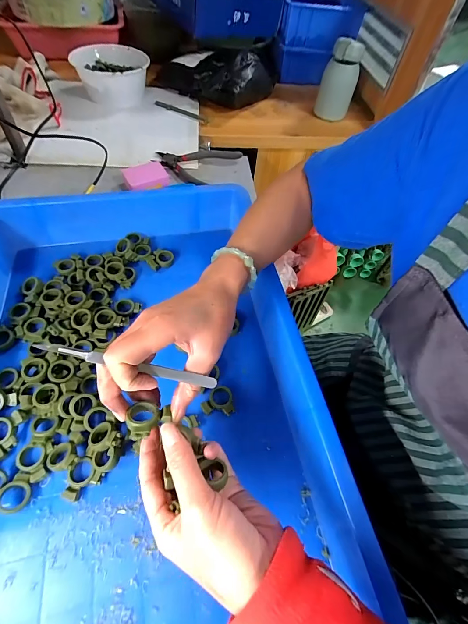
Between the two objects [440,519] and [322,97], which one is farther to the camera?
[322,97]

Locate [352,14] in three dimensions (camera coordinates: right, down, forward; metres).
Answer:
(0.291, -0.729, 0.740)

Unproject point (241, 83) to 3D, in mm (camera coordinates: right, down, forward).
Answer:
(18, -525, 695)

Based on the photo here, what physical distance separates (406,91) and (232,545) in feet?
3.013

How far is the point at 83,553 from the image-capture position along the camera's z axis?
10.71 inches

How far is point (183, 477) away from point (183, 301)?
0.444 ft

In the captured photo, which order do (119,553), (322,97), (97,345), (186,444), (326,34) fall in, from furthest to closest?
(326,34) → (322,97) → (97,345) → (119,553) → (186,444)

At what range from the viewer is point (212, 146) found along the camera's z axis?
686 mm

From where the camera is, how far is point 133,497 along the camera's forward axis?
0.295 metres

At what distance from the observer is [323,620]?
0.171 meters

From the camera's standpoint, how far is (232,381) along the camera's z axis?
0.366 m

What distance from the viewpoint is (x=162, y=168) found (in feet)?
1.949

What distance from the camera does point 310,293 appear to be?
980 millimetres

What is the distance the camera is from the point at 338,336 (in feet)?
1.648

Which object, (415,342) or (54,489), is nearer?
(415,342)

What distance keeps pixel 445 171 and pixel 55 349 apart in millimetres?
329

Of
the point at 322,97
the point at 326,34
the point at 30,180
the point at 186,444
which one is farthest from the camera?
the point at 326,34

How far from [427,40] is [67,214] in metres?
0.759

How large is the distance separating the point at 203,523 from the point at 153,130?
2.484 feet

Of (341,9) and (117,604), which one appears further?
(341,9)

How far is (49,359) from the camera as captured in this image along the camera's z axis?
348mm

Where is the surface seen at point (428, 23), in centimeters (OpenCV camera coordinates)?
(37.9, -56.3, 58.9)

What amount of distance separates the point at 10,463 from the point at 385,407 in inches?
15.98
